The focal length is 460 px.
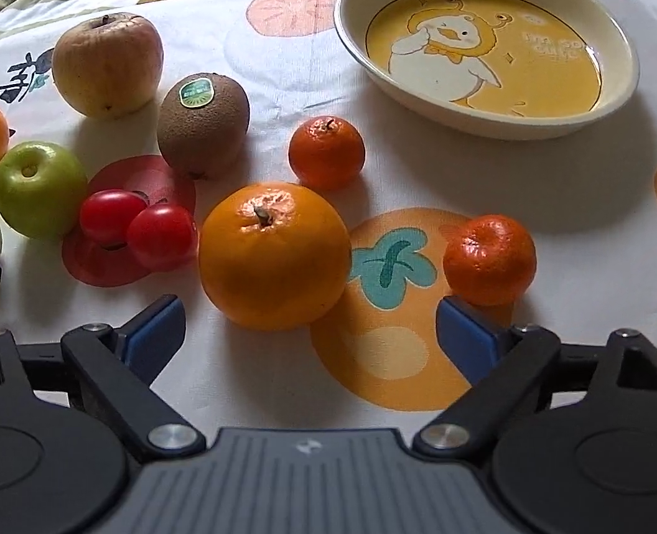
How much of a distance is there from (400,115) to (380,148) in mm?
28

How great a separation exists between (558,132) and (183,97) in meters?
0.195

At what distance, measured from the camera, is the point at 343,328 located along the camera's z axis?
19.6 centimetres

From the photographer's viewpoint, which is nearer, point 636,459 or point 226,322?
point 636,459

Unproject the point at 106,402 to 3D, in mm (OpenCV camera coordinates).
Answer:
(-36, 24, 68)

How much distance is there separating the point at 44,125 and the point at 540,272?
1.058 ft

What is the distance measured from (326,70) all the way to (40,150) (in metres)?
0.178

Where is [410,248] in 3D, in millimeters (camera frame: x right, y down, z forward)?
(38, -8, 213)

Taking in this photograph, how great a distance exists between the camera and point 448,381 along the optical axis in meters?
0.182

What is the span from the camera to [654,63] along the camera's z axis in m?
0.267

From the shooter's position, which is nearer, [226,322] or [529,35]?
[226,322]

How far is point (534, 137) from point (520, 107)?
40 millimetres

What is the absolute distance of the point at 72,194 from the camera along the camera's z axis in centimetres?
20.7

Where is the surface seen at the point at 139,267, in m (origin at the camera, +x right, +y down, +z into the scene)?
(-0.092, 0.003, 0.215)

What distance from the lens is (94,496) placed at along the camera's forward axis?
4.6cm

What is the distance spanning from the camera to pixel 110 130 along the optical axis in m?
0.262

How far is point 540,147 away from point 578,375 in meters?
0.187

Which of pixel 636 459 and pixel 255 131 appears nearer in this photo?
pixel 636 459

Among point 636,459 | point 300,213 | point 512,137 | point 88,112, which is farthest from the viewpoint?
point 88,112

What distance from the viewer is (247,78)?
0.275 metres

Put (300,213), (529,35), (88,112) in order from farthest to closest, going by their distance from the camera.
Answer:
(529,35), (88,112), (300,213)

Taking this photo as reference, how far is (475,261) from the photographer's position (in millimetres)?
178

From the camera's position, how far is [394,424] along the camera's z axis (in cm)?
17.5
